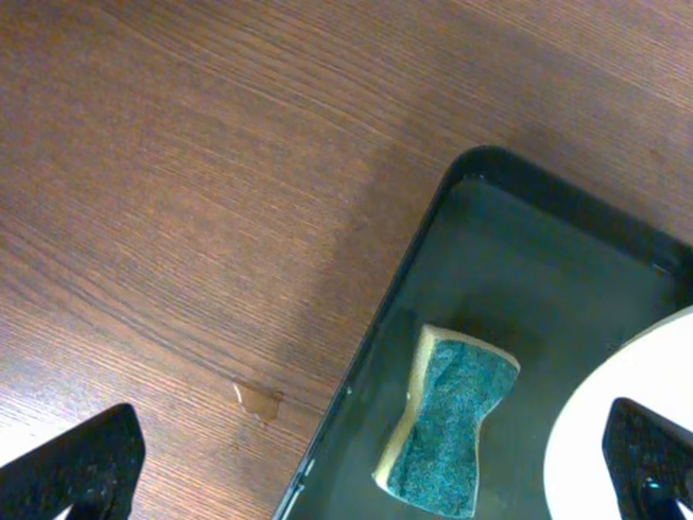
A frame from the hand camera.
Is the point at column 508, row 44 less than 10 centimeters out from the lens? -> No.
